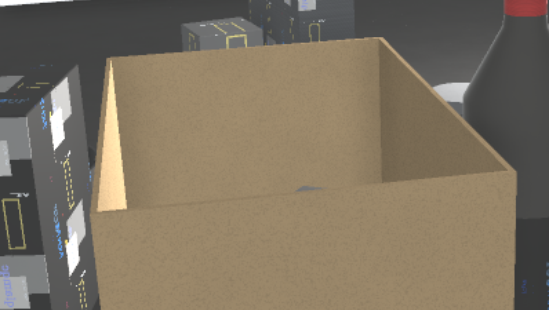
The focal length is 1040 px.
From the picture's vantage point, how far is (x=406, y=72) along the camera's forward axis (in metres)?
0.893

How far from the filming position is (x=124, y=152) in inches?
39.35

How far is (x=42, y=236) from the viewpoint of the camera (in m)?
0.836

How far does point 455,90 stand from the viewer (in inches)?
45.59

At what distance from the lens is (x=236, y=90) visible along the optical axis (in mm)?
993

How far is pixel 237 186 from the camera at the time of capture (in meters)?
1.025

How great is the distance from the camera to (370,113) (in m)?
1.018

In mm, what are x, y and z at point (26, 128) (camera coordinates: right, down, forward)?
(-187, -20, 806)

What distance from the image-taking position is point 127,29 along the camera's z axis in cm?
209.7

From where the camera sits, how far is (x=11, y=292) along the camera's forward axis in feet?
2.804
